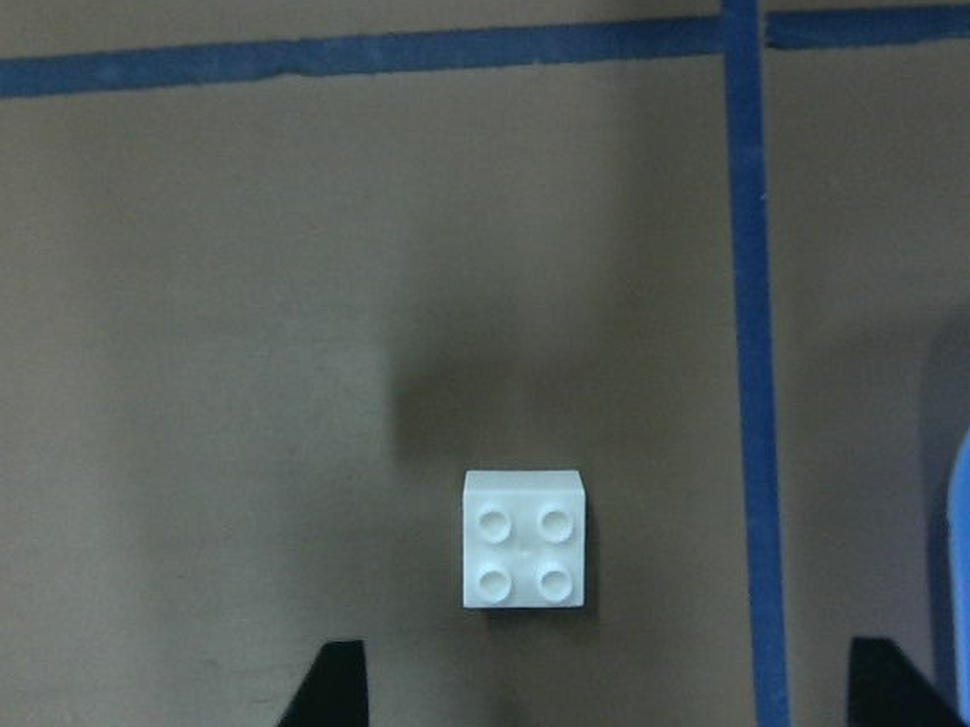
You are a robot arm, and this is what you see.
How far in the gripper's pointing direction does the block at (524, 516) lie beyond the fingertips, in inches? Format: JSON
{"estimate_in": 1.9}

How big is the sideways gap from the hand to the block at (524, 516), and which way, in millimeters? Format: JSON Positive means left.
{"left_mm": 20}

